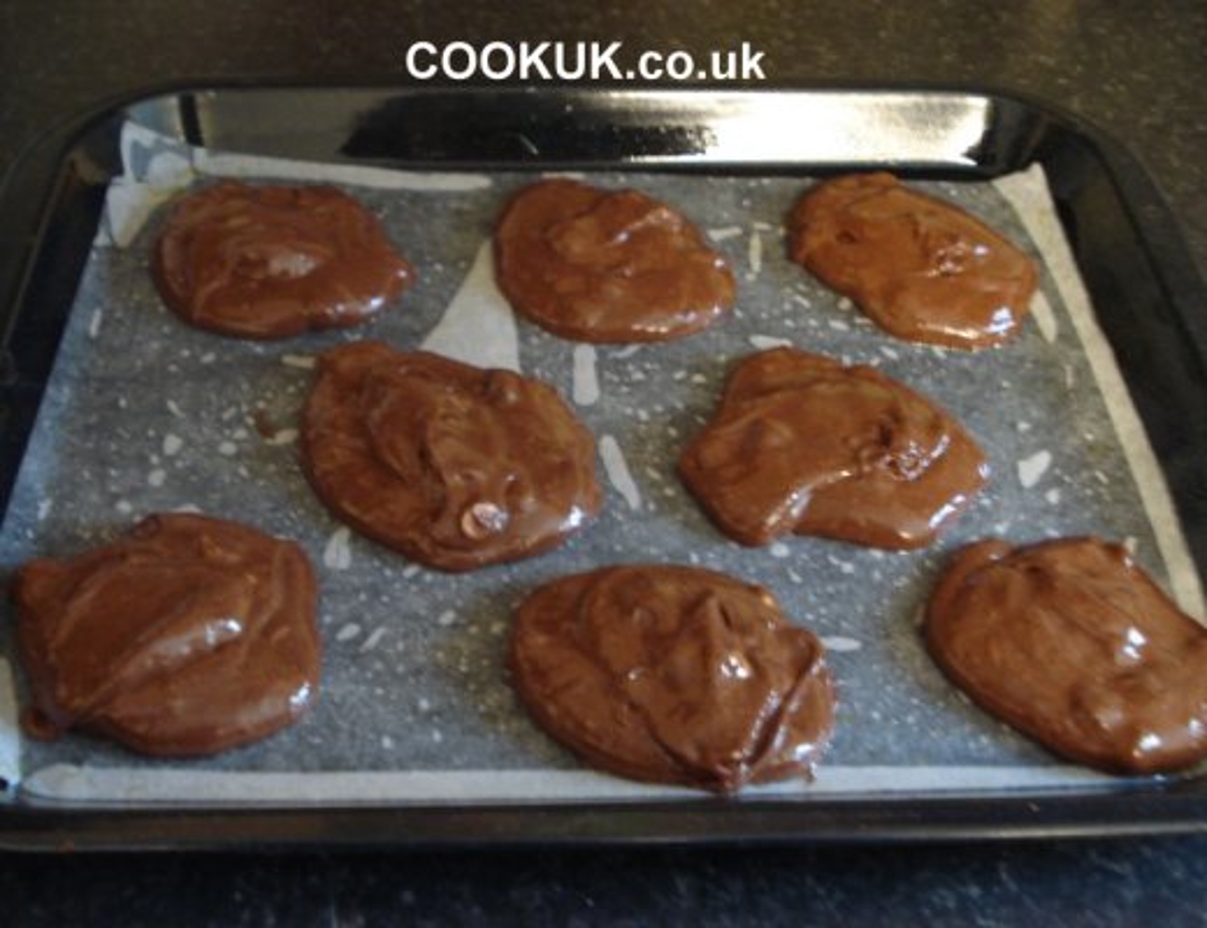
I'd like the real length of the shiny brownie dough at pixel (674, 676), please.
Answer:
roughly 0.085 meters
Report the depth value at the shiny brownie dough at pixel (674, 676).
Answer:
roughly 0.577 meters
